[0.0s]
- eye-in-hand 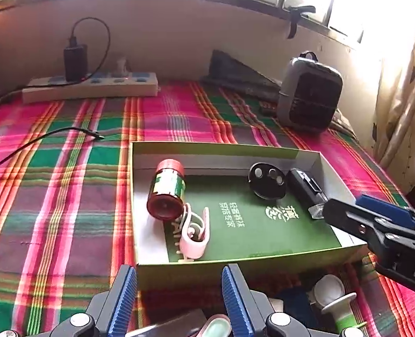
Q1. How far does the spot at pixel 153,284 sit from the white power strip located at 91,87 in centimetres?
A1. 37.3 centimeters

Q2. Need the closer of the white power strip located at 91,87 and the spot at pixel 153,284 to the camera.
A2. the spot at pixel 153,284

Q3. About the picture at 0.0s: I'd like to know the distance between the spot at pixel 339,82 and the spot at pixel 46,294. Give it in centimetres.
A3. 51.3 centimeters

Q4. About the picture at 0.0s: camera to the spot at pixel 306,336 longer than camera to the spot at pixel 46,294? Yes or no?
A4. no

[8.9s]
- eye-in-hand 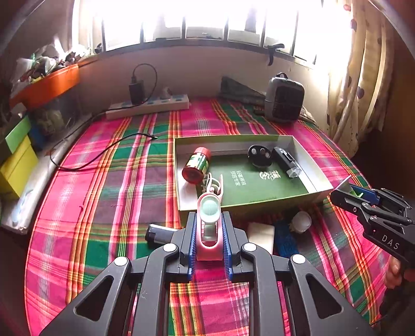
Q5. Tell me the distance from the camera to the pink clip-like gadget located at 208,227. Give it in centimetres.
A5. 10.6 centimeters

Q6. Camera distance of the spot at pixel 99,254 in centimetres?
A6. 14.9 centimeters

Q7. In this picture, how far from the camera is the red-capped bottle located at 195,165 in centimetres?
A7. 21.7 centimeters

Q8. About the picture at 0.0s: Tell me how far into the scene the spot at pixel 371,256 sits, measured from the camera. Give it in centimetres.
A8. 23.9 centimeters

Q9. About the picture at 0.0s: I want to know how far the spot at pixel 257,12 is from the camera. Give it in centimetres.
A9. 49.2 centimeters

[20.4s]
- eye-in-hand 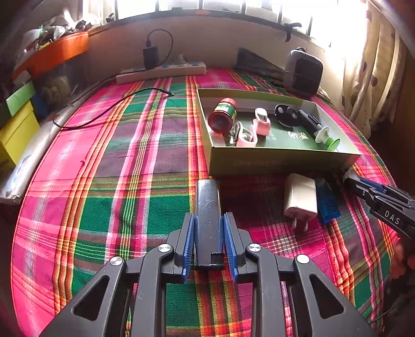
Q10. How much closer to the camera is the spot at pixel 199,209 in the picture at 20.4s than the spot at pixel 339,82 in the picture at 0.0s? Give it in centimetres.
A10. 28.4 centimeters

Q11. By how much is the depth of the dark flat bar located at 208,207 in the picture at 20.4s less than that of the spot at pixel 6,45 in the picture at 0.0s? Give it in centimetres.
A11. 25.6 centimeters

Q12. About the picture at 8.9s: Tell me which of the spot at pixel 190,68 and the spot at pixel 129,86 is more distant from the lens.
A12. the spot at pixel 190,68

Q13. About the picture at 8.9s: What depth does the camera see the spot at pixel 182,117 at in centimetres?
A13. 39.5 centimeters

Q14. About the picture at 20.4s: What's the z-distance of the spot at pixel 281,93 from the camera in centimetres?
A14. 34.1 centimeters

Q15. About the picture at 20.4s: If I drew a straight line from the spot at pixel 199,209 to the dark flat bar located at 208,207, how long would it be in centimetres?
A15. 0.7 centimeters

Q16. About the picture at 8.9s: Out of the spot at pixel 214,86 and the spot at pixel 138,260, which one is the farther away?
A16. the spot at pixel 214,86

